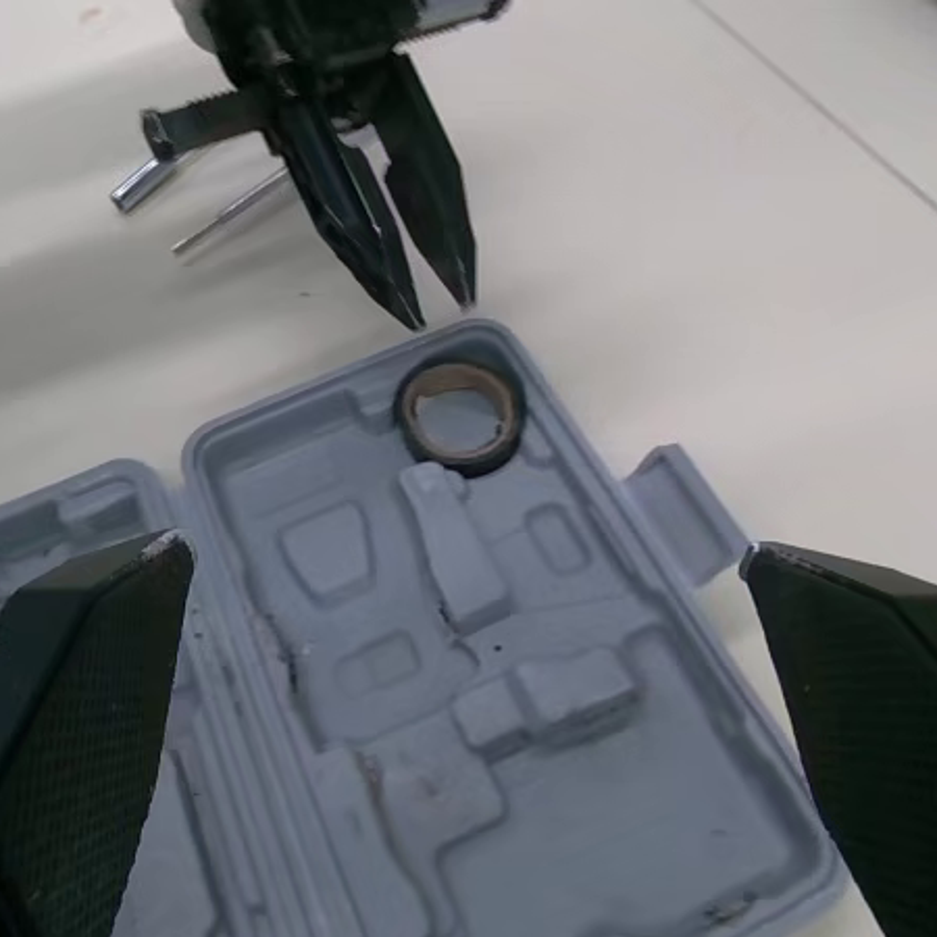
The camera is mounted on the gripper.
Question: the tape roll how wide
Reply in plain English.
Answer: The width of the tape roll is 4.0 centimetres.

